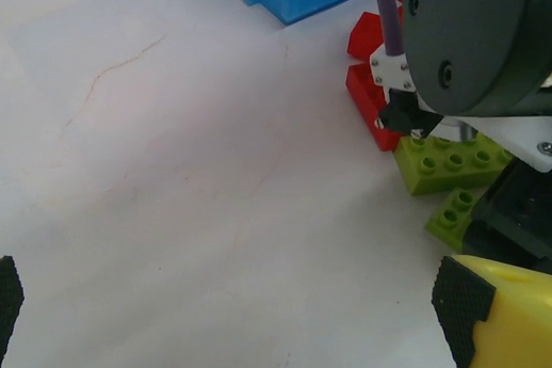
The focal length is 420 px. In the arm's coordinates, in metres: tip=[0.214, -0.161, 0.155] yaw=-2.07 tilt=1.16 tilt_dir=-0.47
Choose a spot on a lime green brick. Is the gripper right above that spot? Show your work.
Lime green brick: pixel (452, 219)
Where the gripper would land: below the picture
Gap right in the picture ≈ 0.120 m
Gap up in the picture ≈ 0.076 m
Picture right, in the arm's axes = (cos(yaw), sin(yaw)) = (cos(-2.07), sin(-2.07)) = (-0.479, -0.878)
Picture up, in the arm's axes = (-sin(yaw), cos(yaw)) = (0.878, -0.479)
Move = gap right * picture right + gap up * picture up = 0.120 * (-0.479, -0.878) + 0.076 * (0.878, -0.479) = (0.009, -0.142) m
Target = tip + move = (0.214, -0.161) + (0.009, -0.142) = (0.223, -0.303) m
Length of the move = sqrt(0.009^2 + (-0.142)^2) = 0.142 m
Lined up (within 0.02 m)? 0.142 >= 0.02, so no
